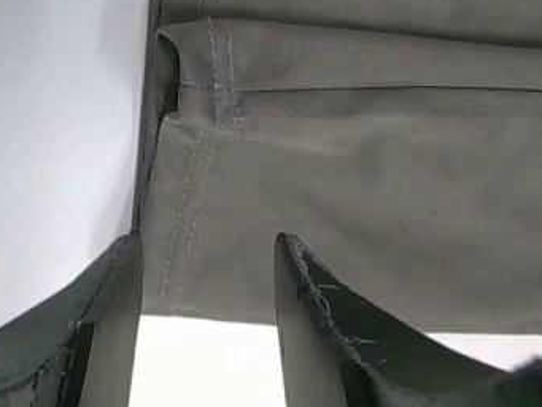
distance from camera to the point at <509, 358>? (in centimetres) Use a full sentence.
The estimated depth of the point at <509, 358> from the camera is 30.5 cm.
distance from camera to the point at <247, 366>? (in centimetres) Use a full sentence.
The estimated depth of the point at <247, 366> from the camera is 28.3 cm.
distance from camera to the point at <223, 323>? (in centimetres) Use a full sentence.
The estimated depth of the point at <223, 323> from the camera is 27.0 cm.
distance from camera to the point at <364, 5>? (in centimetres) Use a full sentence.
The estimated depth of the point at <364, 5> from the camera is 21.5 cm.
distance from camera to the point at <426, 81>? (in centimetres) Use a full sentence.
The estimated depth of the point at <426, 81> from the camera is 22.6 cm.
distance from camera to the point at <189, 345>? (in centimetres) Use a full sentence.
The estimated depth of the point at <189, 345> from the camera is 27.3 cm.
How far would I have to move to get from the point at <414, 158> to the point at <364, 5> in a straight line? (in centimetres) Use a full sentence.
The straight-line distance between the point at <414, 158> and the point at <364, 5> is 6.1 cm.
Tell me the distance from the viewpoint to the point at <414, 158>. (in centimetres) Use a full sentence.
The picture puts the point at <414, 158> at a depth of 24.1 cm.
